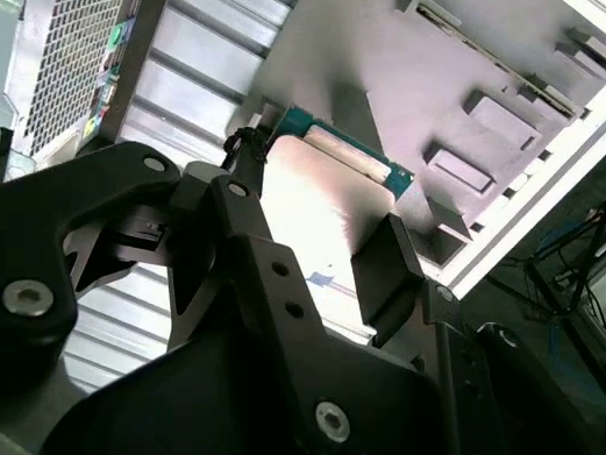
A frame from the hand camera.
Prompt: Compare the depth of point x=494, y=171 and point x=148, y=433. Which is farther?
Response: point x=494, y=171

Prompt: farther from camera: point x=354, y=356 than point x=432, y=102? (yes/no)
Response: no

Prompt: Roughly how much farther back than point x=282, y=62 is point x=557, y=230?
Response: around 1050mm

